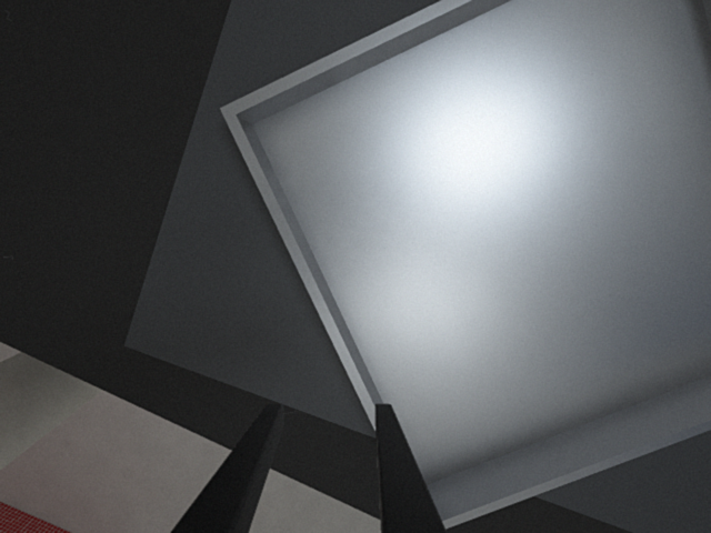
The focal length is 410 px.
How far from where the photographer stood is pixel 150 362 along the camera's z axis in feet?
1.04

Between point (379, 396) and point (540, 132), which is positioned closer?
point (540, 132)

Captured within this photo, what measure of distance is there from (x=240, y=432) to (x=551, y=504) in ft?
0.85

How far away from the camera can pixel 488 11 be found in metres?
0.27

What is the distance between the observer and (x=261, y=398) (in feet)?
1.05

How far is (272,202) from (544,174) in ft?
0.61

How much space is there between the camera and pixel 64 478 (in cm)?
124.2

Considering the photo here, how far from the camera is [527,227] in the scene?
11.47 inches

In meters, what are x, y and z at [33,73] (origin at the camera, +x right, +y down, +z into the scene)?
(-0.217, -0.130, 0.278)

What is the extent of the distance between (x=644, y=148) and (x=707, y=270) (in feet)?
0.33

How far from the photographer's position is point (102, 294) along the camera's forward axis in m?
0.31

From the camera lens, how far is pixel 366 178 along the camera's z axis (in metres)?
0.29

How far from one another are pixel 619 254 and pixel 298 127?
243mm

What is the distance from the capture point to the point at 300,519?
126.2 cm

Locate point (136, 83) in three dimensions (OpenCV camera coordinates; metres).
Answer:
(-0.148, -0.124, 0.279)

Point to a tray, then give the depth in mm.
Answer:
[506,231], 292 mm

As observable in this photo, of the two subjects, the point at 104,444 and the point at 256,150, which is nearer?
the point at 256,150
